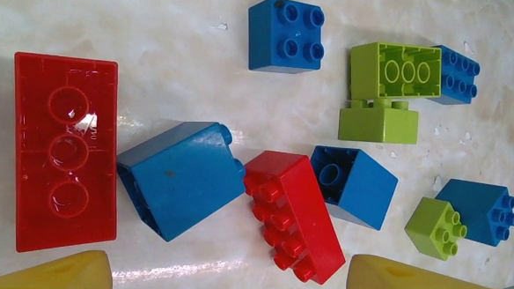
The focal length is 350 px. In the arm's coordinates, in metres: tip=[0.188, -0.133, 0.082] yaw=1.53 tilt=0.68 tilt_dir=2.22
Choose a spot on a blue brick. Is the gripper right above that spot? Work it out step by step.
Blue brick: at (181, 177)
Spot straight below the gripper: (171, 232)
Error right in the image ≈ 0.003 m
Error up in the image ≈ 0.020 m
Image right, in the arm's axes = (cos(yaw), sin(yaw)) = (cos(1.53), sin(1.53)) = (0.041, 0.999)
Image up, in the arm's axes = (-sin(yaw), cos(yaw)) = (-0.999, 0.041)
Move = error right × image right + error up × image up = 0.003 × (0.041, 0.999) + 0.020 × (-0.999, 0.041) = (-0.020, 0.004) m
Target = tip + move = (0.188, -0.133) + (-0.020, 0.004) = (0.168, -0.129) m
Length of the move = √((-0.020)² + 0.004²) = 0.02040 m
Lined up (within 0.02 m)? 0.02040 ≥ 0.02, so no
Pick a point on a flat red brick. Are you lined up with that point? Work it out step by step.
Flat red brick: at (66, 162)
Spot straight below the gripper: (171, 232)
Error right in the image ≈ -0.034 m
Error up in the image ≈ 0.027 m
Image right, in the arm's axes = (cos(yaw), sin(yaw)) = (cos(1.53), sin(1.53)) = (0.041, 0.999)
Image up, in the arm's axes = (-sin(yaw), cos(yaw)) = (-0.999, 0.041)
Move = error right × image right + error up × image up = -0.034 × (0.041, 0.999) + 0.027 × (-0.999, 0.041) = (-0.028, -0.033) m
Target = tip + move = (0.188, -0.133) + (-0.028, -0.033) = (0.160, -0.166) m
Length of the move = √((-0.028)² + (-0.033)²) = 0.043 m
Lined up (within 0.02 m)? 0.043 ≥ 0.02, so no
